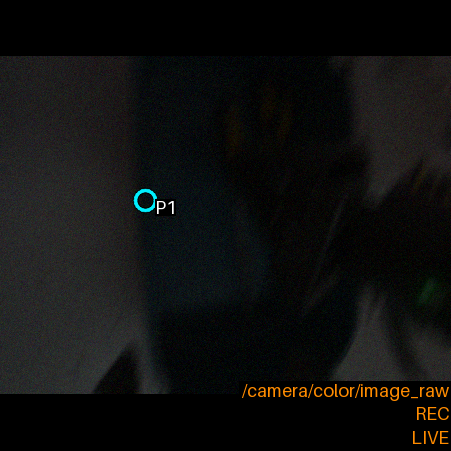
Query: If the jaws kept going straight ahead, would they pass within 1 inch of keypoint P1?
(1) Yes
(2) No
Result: 2
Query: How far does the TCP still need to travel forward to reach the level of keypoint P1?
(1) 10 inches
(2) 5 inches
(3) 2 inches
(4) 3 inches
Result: 4
